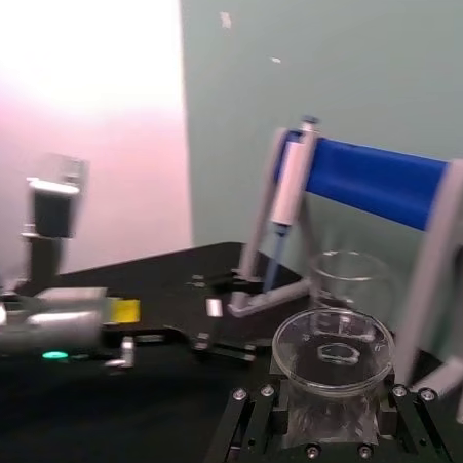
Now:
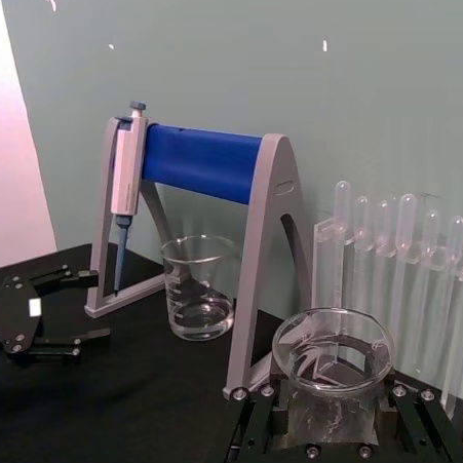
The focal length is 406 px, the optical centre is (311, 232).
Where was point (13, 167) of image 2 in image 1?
[169, 165]
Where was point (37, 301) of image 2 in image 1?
[214, 301]
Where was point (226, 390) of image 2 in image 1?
hidden
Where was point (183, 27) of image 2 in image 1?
[356, 44]
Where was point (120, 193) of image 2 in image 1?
[284, 203]
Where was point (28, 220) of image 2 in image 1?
[173, 213]
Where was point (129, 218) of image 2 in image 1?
[287, 227]
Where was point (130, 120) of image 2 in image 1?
[302, 133]
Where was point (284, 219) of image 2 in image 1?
[456, 248]
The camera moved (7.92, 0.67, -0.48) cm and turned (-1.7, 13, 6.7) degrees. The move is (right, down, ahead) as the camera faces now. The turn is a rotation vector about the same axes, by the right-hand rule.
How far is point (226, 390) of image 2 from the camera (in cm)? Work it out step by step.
Same point in image 1: hidden, so can't triangulate
Estimated depth ≈ 42.3 cm
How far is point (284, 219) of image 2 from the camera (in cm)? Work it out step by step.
Same point in image 1: (456, 248)
Lens distortion: small
Without the rotation = (456, 248) rotated by (1.7, -13, -6.7) degrees = (359, 224)
Parallax in x = 359 - 284 = 75 px
Pixels from centre = 359 - 311 = 48 px
Depth = (focal length × move right - pixels from centre × move ahead) / parallax = (406 × 7.92 - 48 × (-0.48)) / 75 = (3215.52 - (-23.04)) / 75 = 3238.56 / 75 = 43.2 cm
